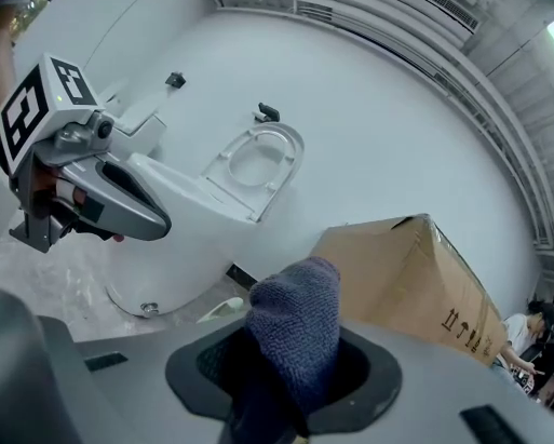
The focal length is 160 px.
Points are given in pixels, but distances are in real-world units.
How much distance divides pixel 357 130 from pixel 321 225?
28.95 inches

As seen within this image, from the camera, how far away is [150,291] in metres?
0.365

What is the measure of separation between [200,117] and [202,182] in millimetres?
779

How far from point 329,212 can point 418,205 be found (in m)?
0.672

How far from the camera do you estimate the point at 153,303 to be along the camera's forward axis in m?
0.382

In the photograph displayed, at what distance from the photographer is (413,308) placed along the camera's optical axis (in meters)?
0.186

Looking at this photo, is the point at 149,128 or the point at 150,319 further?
the point at 149,128

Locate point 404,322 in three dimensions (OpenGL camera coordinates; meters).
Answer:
(0.198, -0.156, -0.185)

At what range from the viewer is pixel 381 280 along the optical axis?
0.744ft

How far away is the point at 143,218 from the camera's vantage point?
4.55 inches

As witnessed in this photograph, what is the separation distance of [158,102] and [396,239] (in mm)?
1957

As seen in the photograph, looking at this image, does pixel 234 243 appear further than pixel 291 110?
No

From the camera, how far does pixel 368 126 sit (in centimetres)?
99.0

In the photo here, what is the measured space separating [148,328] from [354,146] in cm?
139.2

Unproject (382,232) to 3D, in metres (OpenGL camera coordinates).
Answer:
(0.221, -0.021, -0.301)

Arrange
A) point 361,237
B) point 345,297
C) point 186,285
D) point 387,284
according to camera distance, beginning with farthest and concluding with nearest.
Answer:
point 186,285, point 361,237, point 345,297, point 387,284

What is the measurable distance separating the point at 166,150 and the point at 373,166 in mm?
1539

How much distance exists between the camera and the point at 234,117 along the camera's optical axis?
1088 mm

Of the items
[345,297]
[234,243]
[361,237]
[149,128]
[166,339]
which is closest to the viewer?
[166,339]

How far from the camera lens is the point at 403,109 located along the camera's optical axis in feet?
3.180

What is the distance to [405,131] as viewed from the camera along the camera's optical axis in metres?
0.959

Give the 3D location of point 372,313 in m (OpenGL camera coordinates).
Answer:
(0.146, -0.141, -0.206)

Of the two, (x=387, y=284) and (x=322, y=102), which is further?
(x=322, y=102)
